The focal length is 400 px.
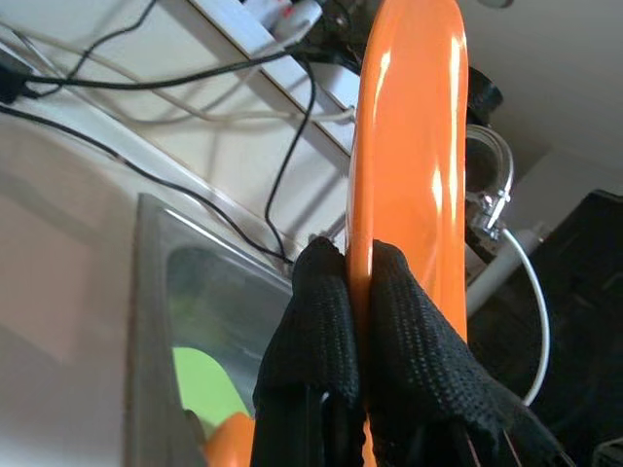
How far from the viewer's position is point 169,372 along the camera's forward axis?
252 millimetres

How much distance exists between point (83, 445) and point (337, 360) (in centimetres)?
17.5

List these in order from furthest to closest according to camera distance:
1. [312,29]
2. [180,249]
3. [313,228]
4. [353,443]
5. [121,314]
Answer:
[313,228] → [312,29] → [180,249] → [121,314] → [353,443]

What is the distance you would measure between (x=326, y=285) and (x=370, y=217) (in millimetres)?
20

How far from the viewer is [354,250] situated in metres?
0.08

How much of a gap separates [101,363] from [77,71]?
0.34 metres

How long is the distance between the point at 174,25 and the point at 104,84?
0.11 m

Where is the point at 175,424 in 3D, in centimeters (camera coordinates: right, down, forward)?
(-7.8, 10.4, 21.9)

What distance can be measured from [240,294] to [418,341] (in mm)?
487

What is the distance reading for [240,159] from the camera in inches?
21.93

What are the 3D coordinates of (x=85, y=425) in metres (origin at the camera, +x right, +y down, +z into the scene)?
(-0.109, 0.088, 0.185)

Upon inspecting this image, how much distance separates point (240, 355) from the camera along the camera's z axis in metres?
0.58

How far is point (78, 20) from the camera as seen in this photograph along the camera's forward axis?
0.41 metres

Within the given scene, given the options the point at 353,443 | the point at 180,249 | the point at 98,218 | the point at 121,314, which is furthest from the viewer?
the point at 180,249

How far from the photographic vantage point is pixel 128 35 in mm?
434

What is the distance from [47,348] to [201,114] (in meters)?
0.37

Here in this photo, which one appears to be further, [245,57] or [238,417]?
[245,57]

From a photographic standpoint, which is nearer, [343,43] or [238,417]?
[238,417]

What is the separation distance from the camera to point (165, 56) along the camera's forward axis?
459 millimetres

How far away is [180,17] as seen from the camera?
0.45 meters

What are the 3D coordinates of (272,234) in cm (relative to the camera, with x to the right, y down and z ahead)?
(-7.0, -0.3, 62.3)

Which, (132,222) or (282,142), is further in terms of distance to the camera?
(282,142)

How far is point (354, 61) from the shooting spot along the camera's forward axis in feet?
1.72
